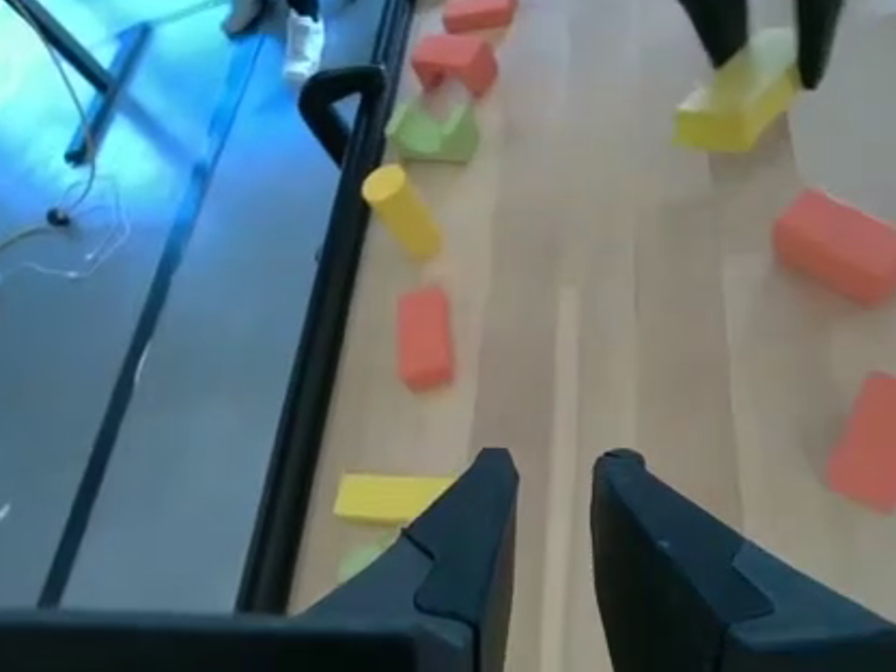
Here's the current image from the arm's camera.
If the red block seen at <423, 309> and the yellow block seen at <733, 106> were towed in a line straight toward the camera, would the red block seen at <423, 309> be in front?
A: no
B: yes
A
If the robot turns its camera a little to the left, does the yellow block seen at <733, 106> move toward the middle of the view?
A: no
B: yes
A
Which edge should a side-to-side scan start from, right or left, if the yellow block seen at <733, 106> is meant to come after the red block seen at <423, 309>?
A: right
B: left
B
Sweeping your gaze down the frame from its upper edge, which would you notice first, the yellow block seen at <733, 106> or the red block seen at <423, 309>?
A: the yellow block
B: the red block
A
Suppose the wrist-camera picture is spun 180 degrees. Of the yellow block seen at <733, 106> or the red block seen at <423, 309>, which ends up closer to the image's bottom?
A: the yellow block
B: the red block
A
